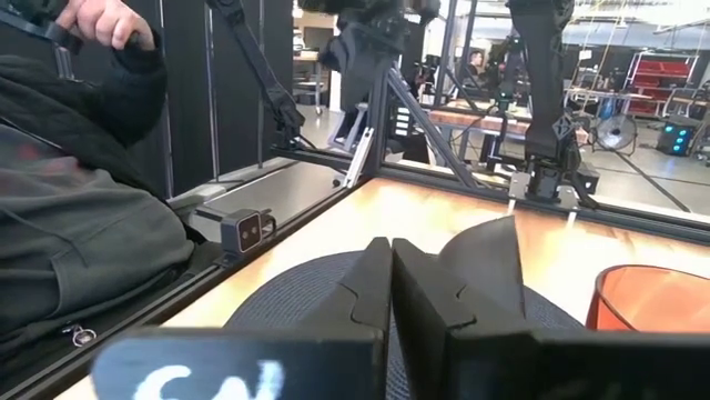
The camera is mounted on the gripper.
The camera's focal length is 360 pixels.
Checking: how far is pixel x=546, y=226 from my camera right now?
0.629 m
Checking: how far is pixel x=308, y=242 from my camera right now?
0.519 m
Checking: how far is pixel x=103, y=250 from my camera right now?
0.363 m
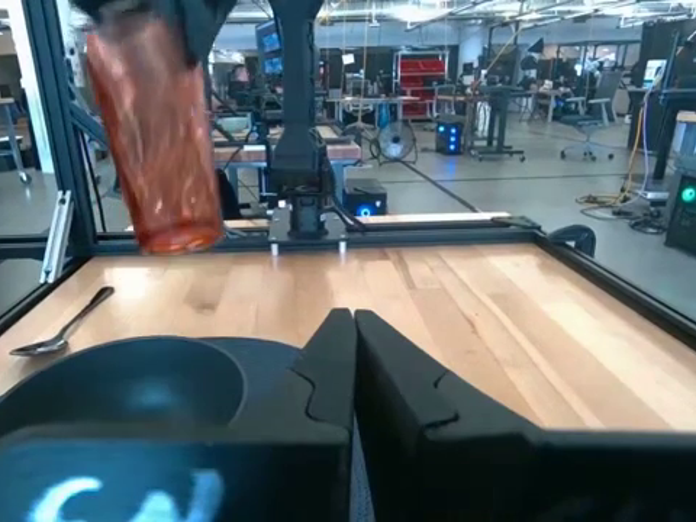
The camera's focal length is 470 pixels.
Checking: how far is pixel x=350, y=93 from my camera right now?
4.135 m
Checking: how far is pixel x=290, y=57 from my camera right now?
0.642 m
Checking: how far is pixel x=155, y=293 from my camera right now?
0.584 m
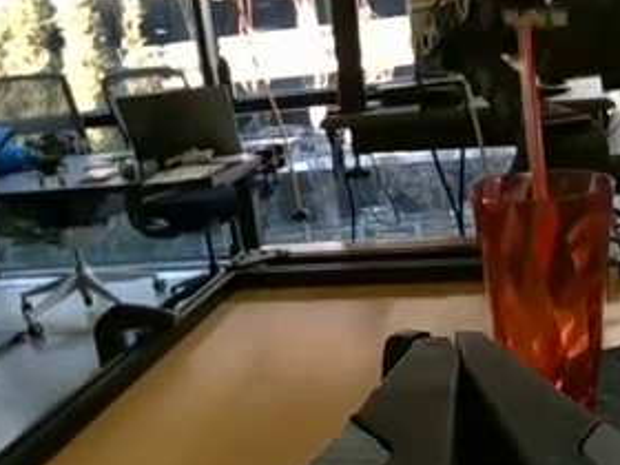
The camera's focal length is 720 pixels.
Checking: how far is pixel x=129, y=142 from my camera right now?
2.307 m
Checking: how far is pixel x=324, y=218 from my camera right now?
3.367 m
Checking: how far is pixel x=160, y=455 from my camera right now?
0.505 m
